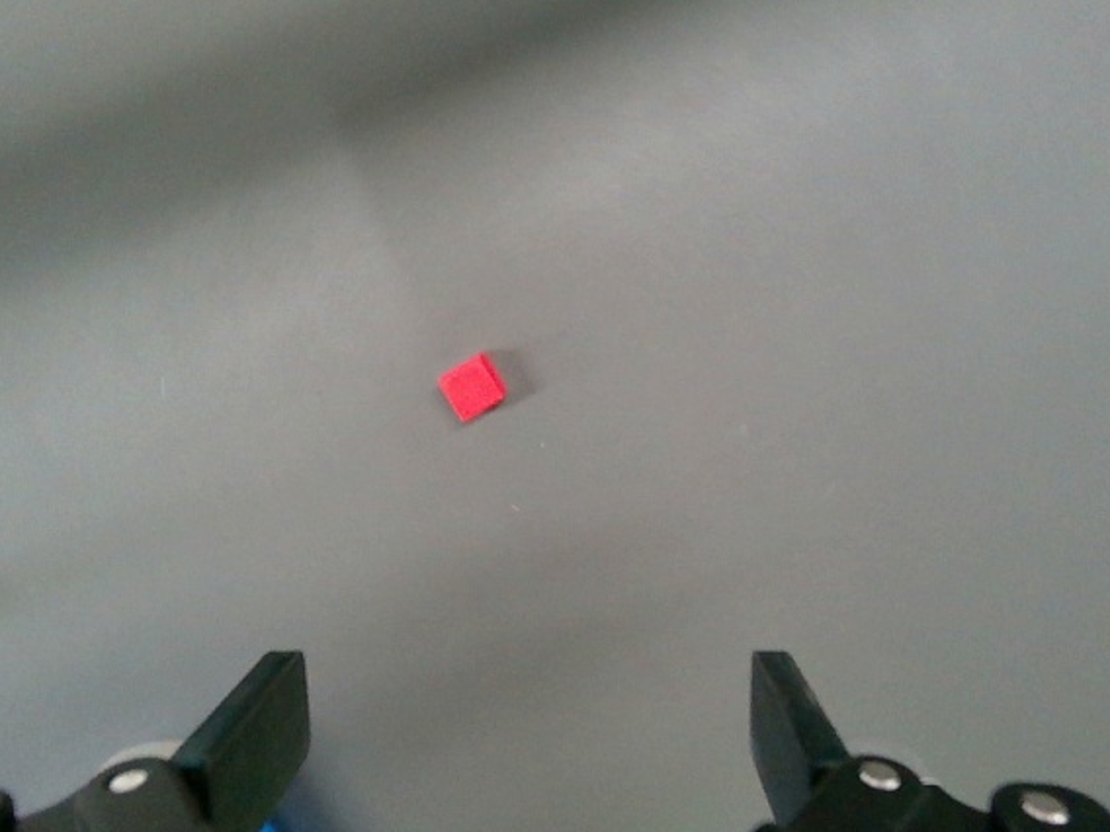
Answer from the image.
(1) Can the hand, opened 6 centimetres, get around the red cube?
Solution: yep
